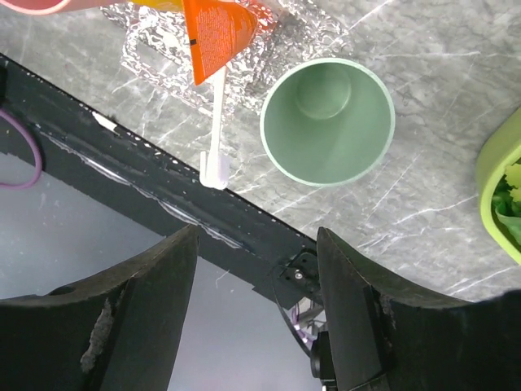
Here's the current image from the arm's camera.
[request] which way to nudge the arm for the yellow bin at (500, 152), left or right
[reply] right
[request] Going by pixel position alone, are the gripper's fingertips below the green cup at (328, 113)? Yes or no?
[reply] yes
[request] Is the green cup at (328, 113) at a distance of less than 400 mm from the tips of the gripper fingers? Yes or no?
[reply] yes
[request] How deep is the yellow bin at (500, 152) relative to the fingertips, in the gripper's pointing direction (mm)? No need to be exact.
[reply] 124
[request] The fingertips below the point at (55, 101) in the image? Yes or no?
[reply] yes
